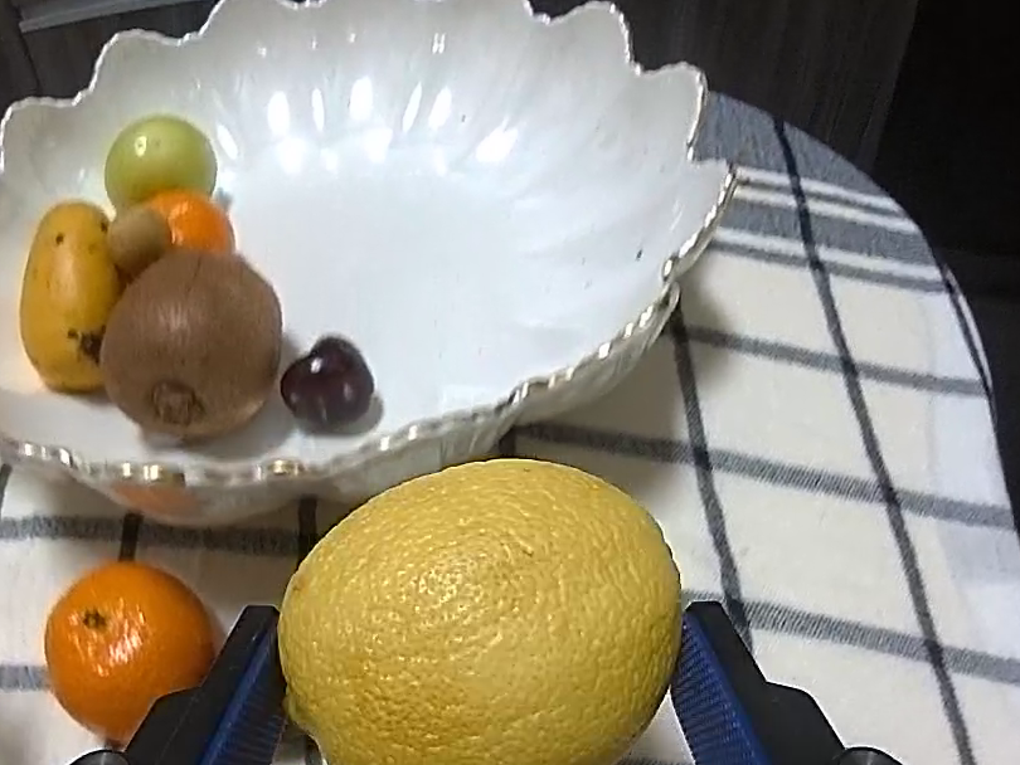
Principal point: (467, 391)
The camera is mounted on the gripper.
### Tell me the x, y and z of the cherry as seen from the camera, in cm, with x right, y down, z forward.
-4.6, -1.0, 22.7

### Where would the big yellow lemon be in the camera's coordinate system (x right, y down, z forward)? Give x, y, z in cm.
0.0, 2.8, 9.4

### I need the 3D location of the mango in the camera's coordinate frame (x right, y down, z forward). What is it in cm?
-13.3, -3.8, 22.1

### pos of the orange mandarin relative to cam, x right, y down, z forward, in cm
-8.5, 5.7, 16.8

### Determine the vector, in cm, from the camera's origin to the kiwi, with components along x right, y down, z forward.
-8.1, -2.0, 20.7

